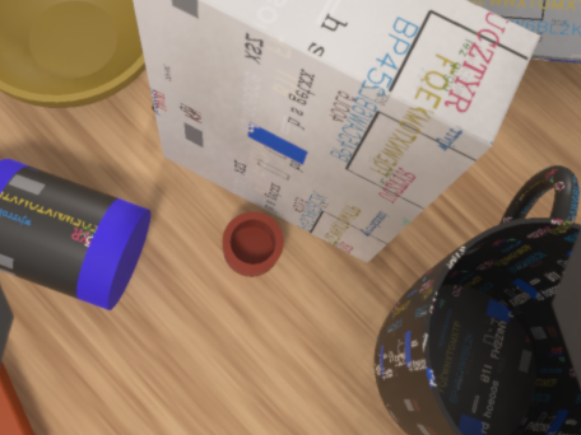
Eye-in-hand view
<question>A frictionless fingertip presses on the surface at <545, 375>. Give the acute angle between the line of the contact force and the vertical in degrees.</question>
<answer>84</answer>
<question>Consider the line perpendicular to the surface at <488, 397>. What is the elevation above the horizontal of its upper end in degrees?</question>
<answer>90</answer>
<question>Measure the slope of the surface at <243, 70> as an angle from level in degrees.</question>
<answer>90</answer>
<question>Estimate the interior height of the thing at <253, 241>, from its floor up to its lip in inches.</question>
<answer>0.6</answer>
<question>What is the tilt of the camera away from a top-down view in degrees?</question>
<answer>15</answer>
